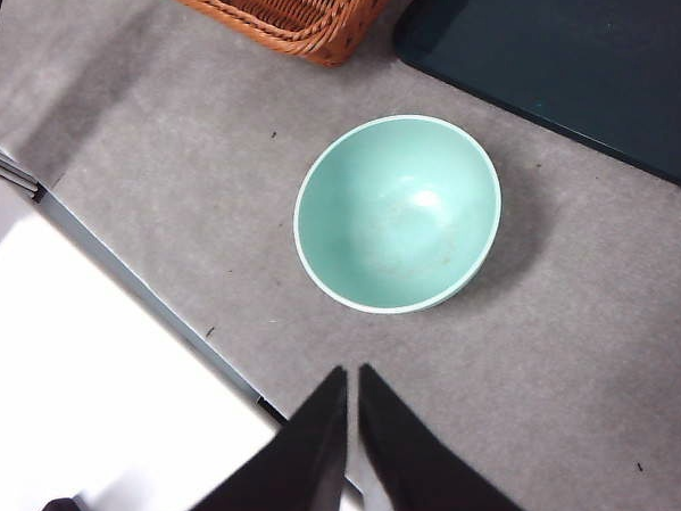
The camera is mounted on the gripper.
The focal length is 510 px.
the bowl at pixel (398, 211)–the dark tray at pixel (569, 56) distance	5.9 inches
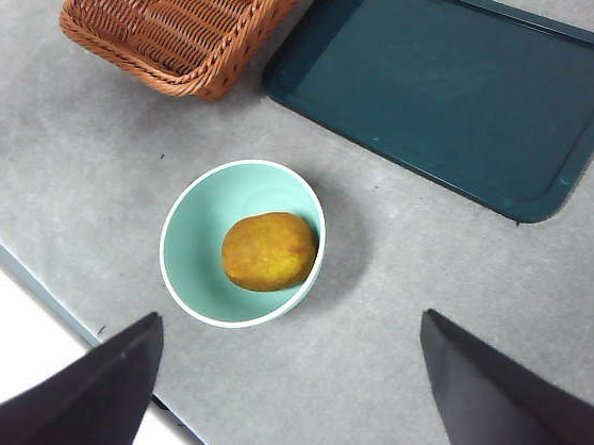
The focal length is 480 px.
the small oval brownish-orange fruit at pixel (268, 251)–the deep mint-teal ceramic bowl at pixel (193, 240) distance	2.4 inches
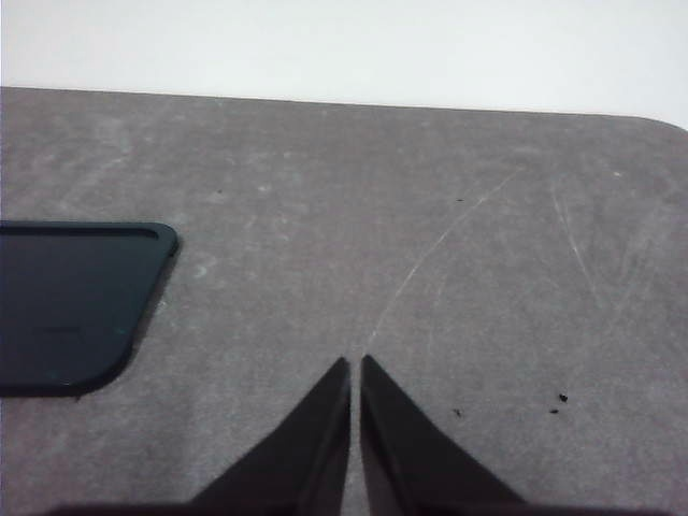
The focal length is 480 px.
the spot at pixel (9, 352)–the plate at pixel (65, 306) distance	1.6 inches
